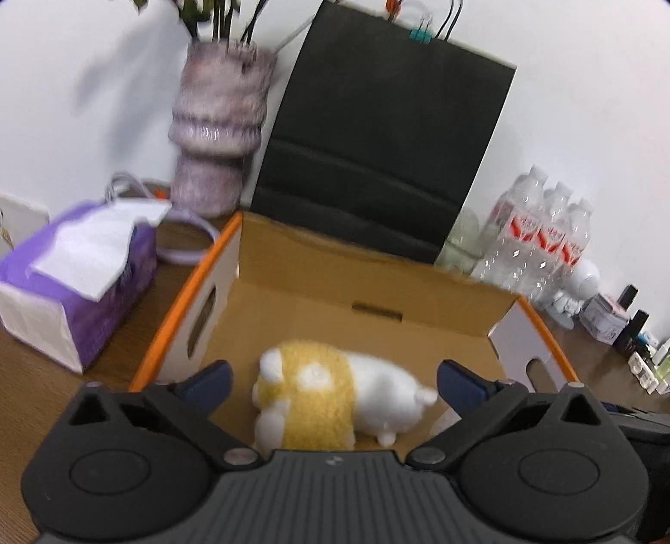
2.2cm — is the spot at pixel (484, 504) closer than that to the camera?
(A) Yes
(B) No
B
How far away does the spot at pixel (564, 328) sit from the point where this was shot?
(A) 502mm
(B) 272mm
A
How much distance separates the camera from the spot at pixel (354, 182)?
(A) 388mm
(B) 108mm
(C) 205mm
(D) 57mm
A
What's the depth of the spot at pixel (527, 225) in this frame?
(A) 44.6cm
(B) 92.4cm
A
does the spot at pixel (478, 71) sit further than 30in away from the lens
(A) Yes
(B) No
B
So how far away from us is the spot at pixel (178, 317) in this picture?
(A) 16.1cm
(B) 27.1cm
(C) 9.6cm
A
